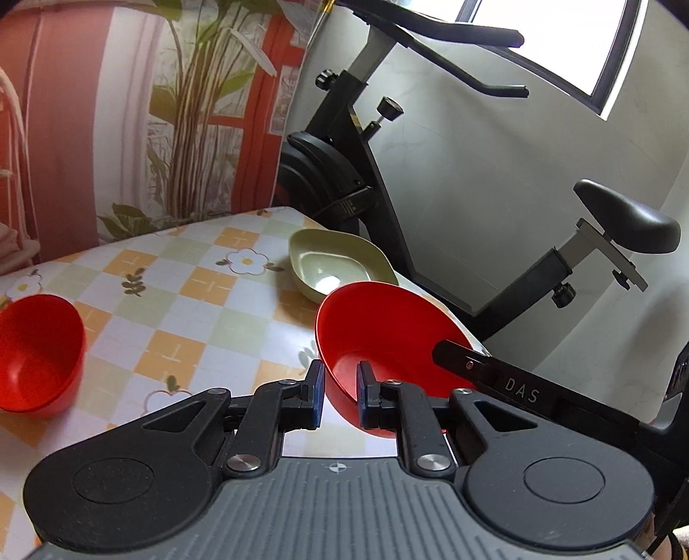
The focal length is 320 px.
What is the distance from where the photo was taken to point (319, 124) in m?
0.70

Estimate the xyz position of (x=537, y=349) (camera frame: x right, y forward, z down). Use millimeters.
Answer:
(654, 899, 191)

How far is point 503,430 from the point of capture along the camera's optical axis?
74 millimetres

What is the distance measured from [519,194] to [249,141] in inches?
28.28

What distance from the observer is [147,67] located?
1.081 ft

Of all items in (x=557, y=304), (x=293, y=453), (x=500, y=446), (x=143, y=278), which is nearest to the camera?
(x=500, y=446)

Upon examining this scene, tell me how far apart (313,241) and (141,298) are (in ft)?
0.84

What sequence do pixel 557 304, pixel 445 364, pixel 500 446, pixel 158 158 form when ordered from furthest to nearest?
pixel 557 304 > pixel 158 158 > pixel 445 364 > pixel 500 446

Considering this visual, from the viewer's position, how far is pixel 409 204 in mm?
966

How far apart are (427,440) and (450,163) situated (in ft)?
3.06

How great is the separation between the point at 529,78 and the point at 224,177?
82.6cm

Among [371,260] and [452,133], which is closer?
[371,260]

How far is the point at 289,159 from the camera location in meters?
0.76

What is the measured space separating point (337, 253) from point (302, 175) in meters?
0.37

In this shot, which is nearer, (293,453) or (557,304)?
(293,453)

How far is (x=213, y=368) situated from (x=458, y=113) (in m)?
0.89

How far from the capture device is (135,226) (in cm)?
49.3

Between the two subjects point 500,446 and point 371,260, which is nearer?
point 500,446

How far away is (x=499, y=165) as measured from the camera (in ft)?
2.54

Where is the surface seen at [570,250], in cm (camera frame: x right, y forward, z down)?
(46.1, 51.3, -8.0)

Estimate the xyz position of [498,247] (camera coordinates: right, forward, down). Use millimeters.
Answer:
(479, 874, -130)

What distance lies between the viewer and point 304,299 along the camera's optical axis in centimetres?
40.1

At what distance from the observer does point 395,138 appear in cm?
90.0
